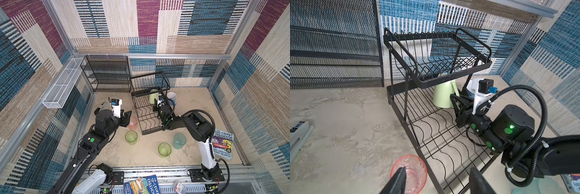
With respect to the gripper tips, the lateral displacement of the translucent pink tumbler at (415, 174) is 6.9 centimetres left.
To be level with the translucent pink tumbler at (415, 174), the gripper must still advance 17.3 centimetres.
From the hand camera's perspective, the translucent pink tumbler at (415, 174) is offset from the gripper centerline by 24.8 centimetres down.
